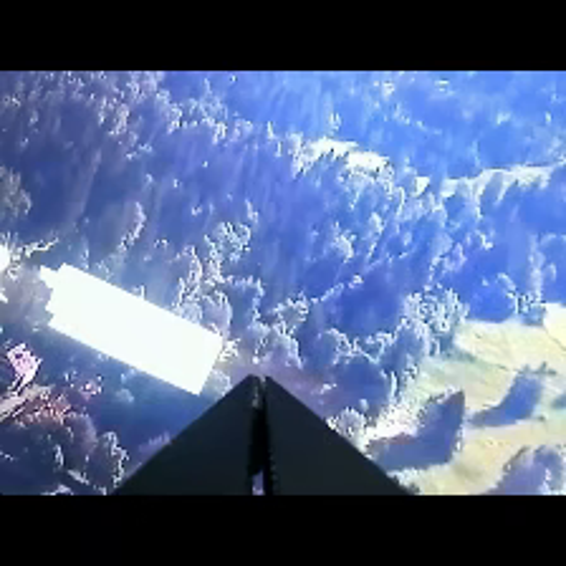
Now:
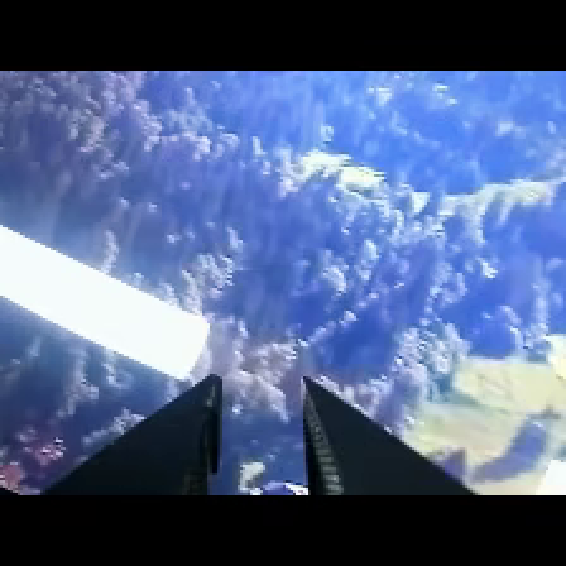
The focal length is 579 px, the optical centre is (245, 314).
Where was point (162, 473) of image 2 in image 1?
on the gripper
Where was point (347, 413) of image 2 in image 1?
on the gripper
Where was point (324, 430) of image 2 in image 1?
on the gripper
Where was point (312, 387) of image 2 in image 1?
on the gripper
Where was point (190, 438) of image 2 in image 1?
on the gripper
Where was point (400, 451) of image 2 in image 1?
on the gripper
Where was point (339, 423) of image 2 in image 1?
on the gripper
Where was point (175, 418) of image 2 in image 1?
on the gripper
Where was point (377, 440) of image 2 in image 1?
on the gripper
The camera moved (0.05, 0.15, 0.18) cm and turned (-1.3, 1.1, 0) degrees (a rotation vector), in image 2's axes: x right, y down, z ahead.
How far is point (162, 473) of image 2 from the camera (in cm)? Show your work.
In image 1: it moves with the camera, so can't triangulate
Estimated depth ~ 11.0 cm
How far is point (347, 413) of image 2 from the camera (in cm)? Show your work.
In image 1: it moves with the camera, so can't triangulate
Estimated depth ~ 13.6 cm
